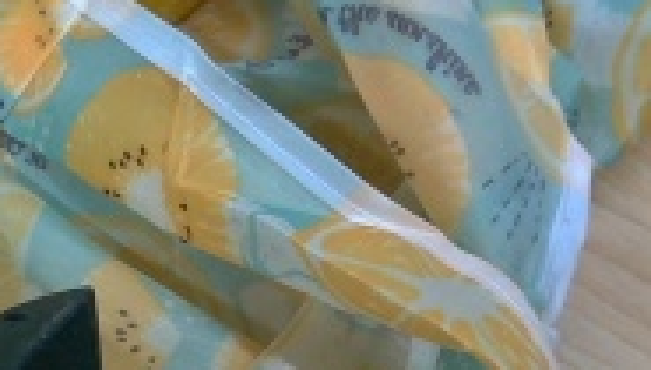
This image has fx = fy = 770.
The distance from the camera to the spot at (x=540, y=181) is 5.6 in.
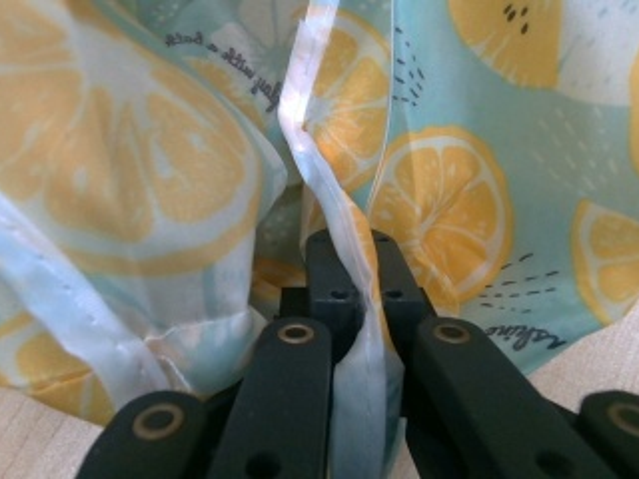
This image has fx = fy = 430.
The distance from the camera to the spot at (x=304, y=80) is 4.3 in.
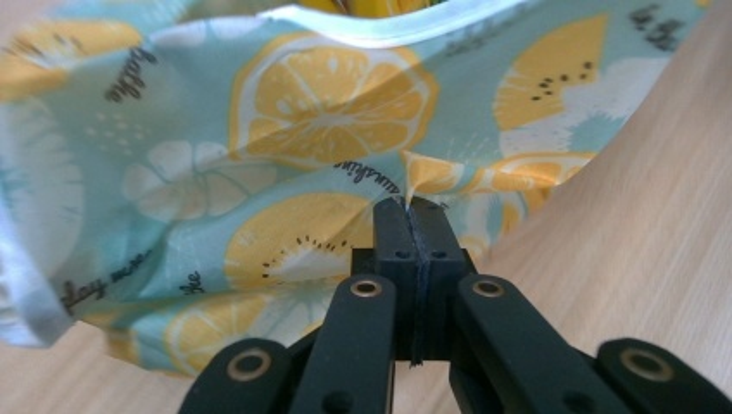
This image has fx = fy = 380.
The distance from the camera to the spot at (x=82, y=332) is 7.2 in.
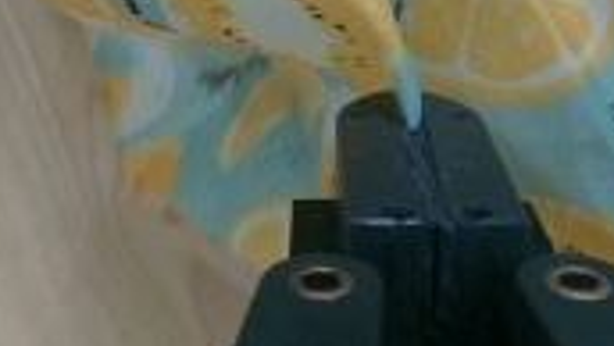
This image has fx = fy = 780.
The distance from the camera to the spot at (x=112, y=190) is 8.8 in.
